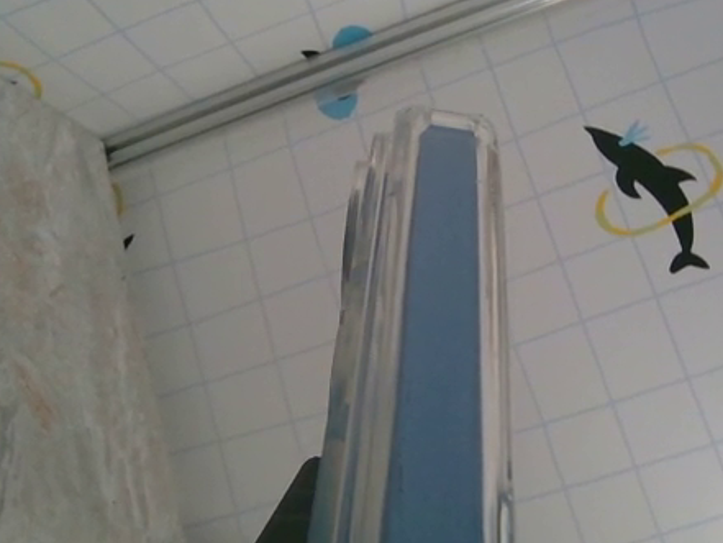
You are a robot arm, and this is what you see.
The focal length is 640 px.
The point at x=564, y=427 — depth in centimetres?
64.9
How far does the point at x=197, y=450 sit from the point at x=407, y=258 in centimetres?
70.5
the camera and the point at x=512, y=81 more than 32 cm apart?
Yes.
The point at x=564, y=427 to the point at x=512, y=81, how far in centimetres?
37.9
Can you tell how far the point at x=574, y=54 is from the camera in centimetres?
70.7
how far the point at x=666, y=438 from the point at x=645, y=31
Give it in centimetres.
43.3
